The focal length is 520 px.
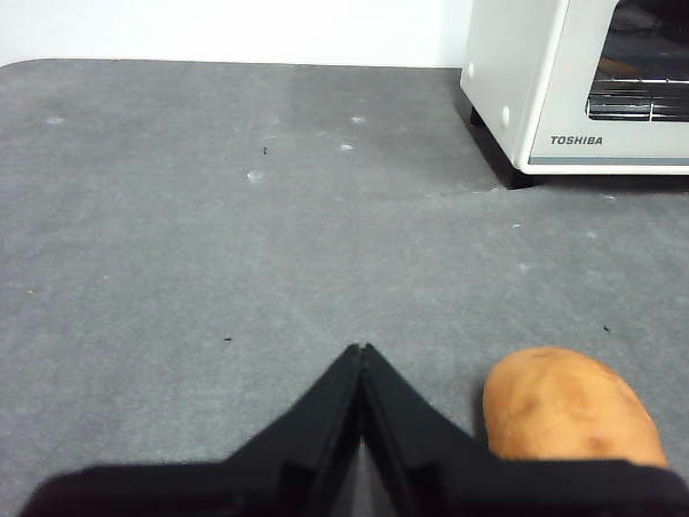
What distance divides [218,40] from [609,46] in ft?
1.682

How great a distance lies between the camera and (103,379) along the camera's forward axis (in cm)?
26.8

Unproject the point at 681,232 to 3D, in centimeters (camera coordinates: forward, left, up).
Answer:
(39.2, -25.8, 2.0)

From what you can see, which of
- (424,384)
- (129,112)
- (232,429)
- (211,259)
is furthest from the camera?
(129,112)

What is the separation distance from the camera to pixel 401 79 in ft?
2.234

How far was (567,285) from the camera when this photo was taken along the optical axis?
13.31 inches

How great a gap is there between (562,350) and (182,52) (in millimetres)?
655

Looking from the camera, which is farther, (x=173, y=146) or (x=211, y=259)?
(x=173, y=146)

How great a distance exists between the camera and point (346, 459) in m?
0.101

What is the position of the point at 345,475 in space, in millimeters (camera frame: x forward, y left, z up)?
(100, 0, -42)

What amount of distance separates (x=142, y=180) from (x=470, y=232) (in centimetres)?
27.0

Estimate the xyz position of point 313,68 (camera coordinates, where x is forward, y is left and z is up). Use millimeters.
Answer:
(704, 42, 258)

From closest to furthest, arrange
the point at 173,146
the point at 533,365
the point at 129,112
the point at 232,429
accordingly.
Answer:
the point at 533,365 → the point at 232,429 → the point at 173,146 → the point at 129,112

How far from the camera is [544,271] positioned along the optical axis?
13.79 inches

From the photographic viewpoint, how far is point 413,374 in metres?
0.274

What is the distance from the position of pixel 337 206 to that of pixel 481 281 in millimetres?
134

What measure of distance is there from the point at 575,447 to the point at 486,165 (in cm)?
34.8

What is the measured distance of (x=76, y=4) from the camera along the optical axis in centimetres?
66.1

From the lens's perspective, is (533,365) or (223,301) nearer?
(533,365)

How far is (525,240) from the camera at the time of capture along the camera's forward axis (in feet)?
1.245

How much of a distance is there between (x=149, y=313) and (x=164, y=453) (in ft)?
0.314

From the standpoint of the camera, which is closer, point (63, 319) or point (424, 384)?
point (424, 384)

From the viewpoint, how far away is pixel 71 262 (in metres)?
0.343
